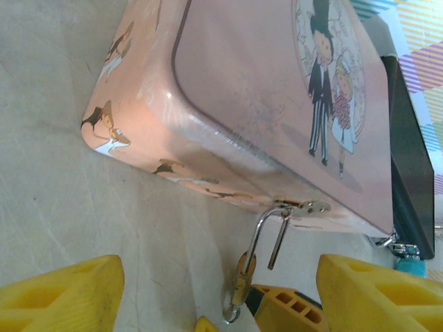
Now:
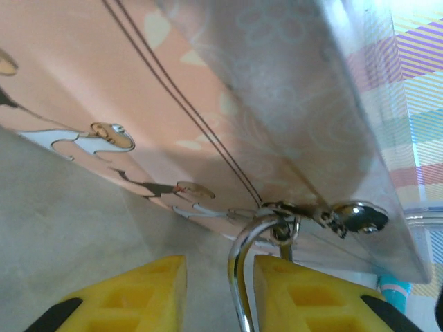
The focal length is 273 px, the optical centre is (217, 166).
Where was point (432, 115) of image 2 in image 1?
out of view
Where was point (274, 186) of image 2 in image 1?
moved
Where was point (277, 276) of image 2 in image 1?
on the gripper
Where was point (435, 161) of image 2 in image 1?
out of view
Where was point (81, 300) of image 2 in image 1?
on the gripper
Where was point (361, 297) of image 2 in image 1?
on the gripper
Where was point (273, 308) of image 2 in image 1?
on the gripper
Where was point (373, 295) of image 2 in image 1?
on the gripper
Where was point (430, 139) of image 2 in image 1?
out of view
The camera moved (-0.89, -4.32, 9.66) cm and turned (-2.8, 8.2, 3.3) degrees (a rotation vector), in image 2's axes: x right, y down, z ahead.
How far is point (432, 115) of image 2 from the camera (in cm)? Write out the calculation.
Same point in image 1: out of view, so can't triangulate
Estimated depth: about 48.0 cm
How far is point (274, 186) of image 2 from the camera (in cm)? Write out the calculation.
Same point in image 1: it moved, so can't triangulate
Estimated depth: about 7.5 cm
